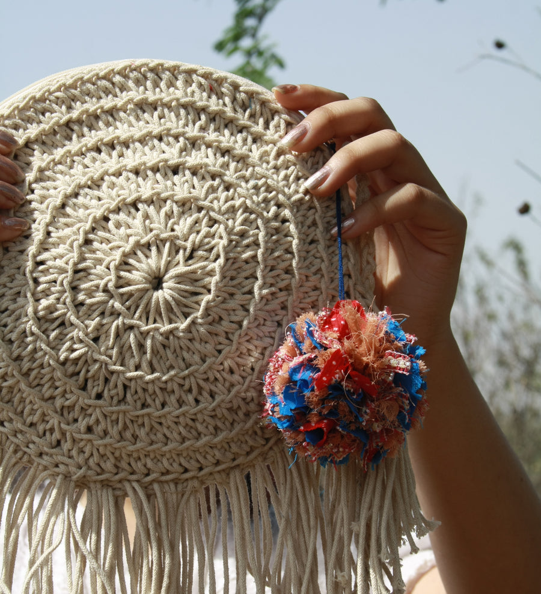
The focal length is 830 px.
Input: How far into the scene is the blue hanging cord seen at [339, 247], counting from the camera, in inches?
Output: 16.9 inches
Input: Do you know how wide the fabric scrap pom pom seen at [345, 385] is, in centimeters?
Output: 7.7 centimeters
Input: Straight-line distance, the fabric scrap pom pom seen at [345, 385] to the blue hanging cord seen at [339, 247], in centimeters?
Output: 8.3 centimeters
